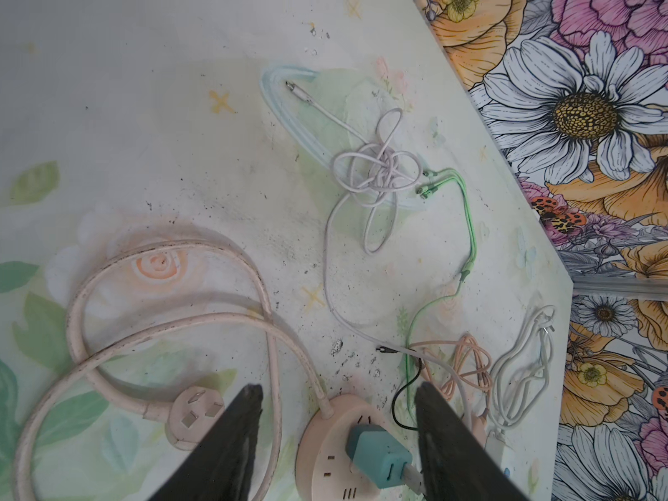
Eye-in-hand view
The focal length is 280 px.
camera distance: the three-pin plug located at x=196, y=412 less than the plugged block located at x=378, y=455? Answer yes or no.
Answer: Yes
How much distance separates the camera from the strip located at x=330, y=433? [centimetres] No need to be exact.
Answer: 26
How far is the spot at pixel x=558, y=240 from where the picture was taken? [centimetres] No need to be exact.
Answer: 76
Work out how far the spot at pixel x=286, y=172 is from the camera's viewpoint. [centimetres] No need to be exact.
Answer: 27
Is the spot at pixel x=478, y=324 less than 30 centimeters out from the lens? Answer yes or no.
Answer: No
